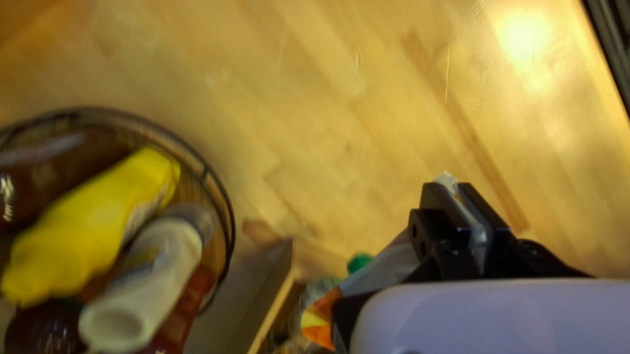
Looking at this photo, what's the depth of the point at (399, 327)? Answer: about 7.2 centimetres
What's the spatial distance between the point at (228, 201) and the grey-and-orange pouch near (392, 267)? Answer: about 21.7 centimetres
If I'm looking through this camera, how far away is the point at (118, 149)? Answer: about 28.6 centimetres
